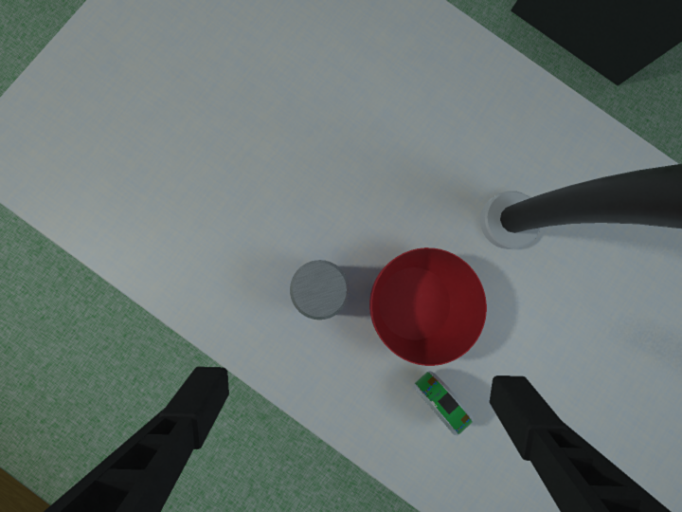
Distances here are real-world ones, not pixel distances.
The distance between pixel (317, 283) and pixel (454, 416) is 24.4 centimetres.
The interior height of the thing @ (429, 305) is 7.7 centimetres.
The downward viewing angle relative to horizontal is 84 deg.
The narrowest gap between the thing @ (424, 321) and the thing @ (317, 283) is 3.1 centimetres.
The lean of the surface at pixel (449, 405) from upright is 77 deg.
